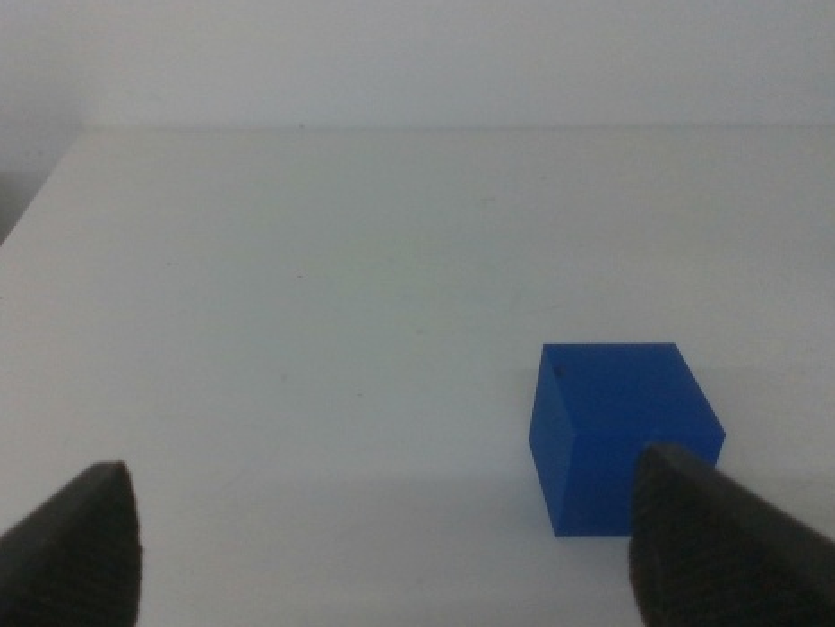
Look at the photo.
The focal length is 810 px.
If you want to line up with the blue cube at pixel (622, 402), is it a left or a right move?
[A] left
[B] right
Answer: B
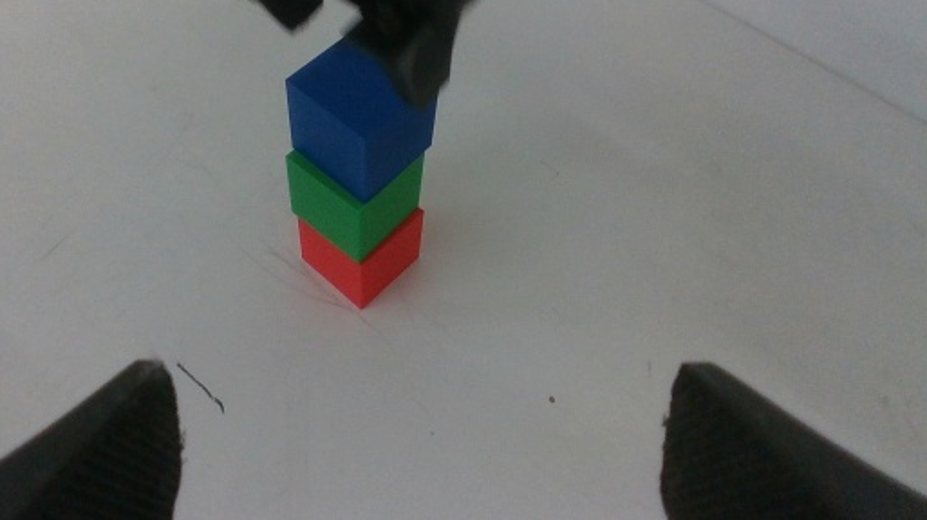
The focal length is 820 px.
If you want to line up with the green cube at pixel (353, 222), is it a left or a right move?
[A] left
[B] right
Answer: A
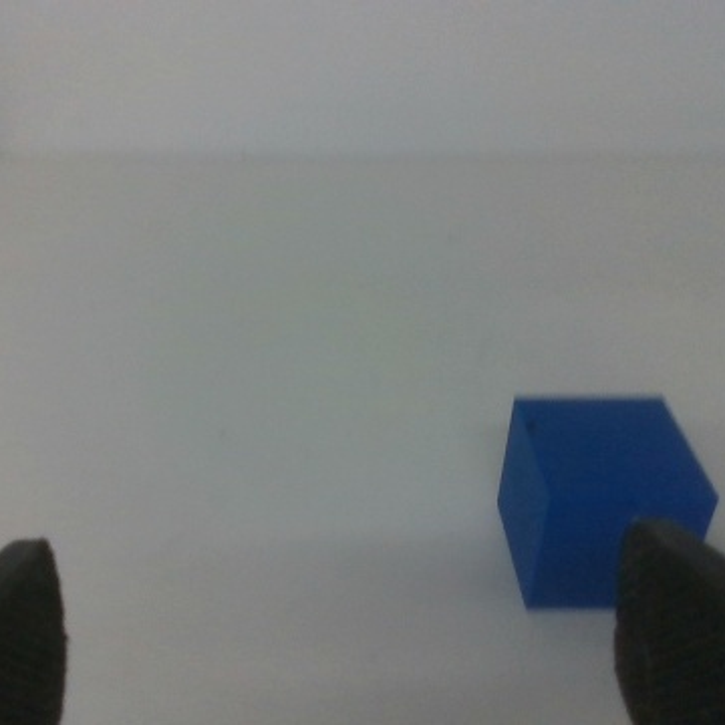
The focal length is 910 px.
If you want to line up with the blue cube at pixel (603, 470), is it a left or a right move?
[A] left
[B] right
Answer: B
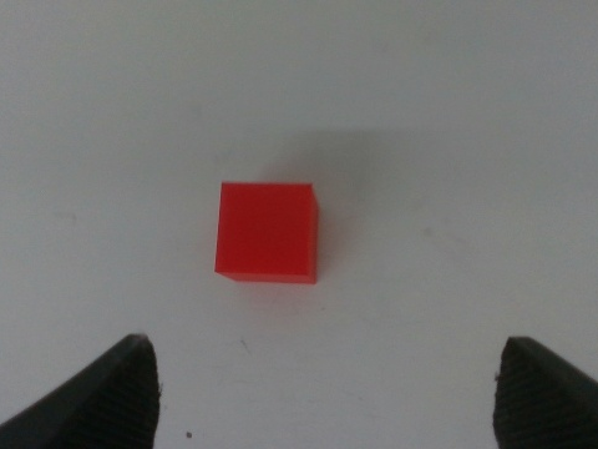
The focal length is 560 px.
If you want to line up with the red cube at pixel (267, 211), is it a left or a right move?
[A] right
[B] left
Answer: B
